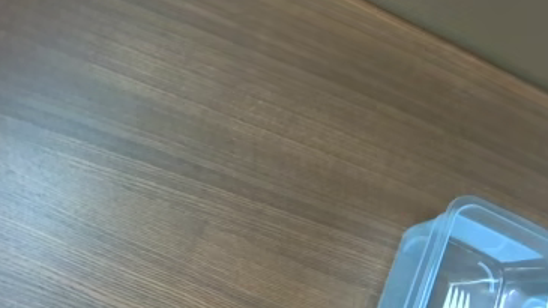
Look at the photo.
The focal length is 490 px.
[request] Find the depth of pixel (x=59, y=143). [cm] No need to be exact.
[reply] 43 cm.
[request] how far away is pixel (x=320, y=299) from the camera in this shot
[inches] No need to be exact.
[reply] 17 in.
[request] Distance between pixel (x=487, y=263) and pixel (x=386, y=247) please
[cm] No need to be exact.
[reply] 10 cm.
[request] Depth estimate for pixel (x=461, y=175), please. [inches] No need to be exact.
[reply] 19 in.
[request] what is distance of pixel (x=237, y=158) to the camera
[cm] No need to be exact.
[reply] 46 cm.
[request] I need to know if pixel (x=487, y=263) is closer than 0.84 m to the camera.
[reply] Yes.
